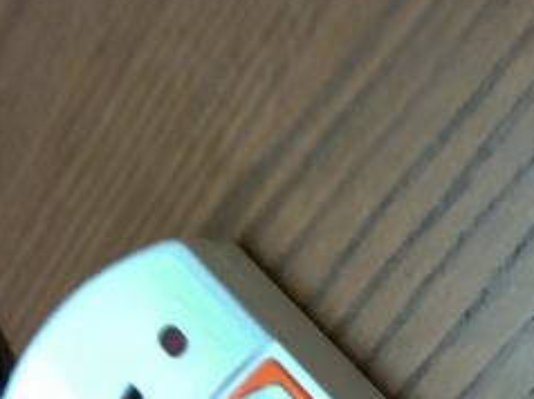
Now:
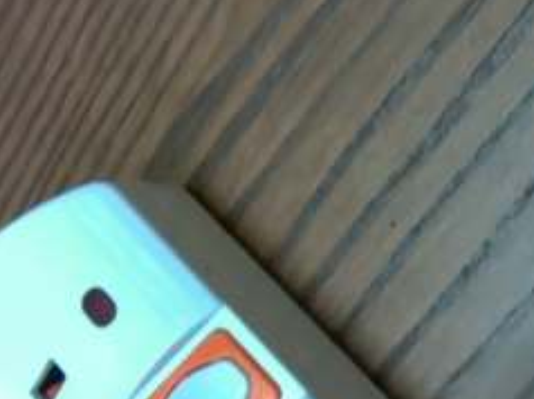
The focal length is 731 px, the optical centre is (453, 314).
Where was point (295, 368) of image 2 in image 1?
[331, 391]
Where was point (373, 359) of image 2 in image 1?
[392, 385]
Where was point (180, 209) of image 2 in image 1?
[236, 262]
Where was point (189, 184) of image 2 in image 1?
[241, 241]
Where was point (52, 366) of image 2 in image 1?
[131, 389]
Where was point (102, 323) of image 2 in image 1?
[175, 354]
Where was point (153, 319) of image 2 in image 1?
[217, 351]
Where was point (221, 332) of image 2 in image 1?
[271, 361]
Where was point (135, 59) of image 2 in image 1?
[197, 139]
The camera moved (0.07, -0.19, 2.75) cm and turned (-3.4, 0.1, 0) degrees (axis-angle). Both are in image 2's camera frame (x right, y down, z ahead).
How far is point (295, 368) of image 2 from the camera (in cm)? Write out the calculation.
Match in image 1: (331, 391)
Lens distortion: small
Without the rotation = (331, 391) rotated by (3.4, -0.1, 0) degrees = (330, 347)
Shift in x = 330 - 295 = 35 px
Pixels from centre = 330 - 453 = -123 px
Depth = (focal length × move right - pixels from centre × move ahead) / shift = (731 × 0.07 - (-123) × 2.75) / 35 = (51.17 - (-338.25)) / 35 = 389.42 / 35 = 11.1 cm
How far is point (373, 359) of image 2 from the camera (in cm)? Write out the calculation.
Match in image 1: (392, 385)
Lens distortion: small
Without the rotation = (392, 385) rotated by (3.4, -0.1, 0) degrees = (391, 341)
Shift in x = 391 - 373 = 18 px
Pixels from centre = 391 - 453 = -62 px
Depth = (focal length × move right - pixels from centre × move ahead) / shift = (731 × 0.07 - (-62) × 2.75) / 18 = (51.17 - (-170.5)) / 18 = 221.67 / 18 = 12.3 cm
